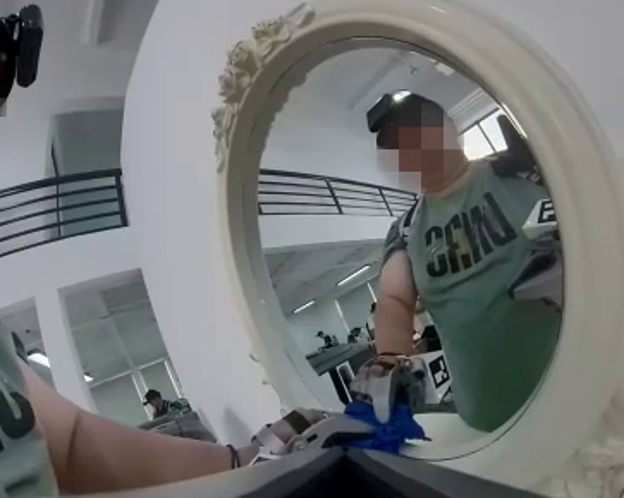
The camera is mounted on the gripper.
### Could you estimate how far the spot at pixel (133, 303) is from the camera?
Approx. 265.5cm

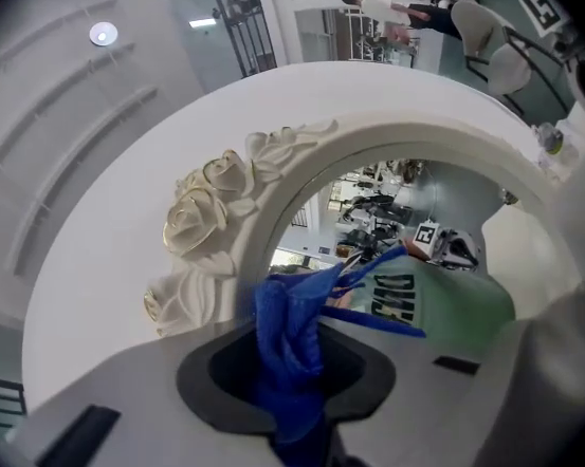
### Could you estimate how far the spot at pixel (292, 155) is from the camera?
Approx. 14.1cm

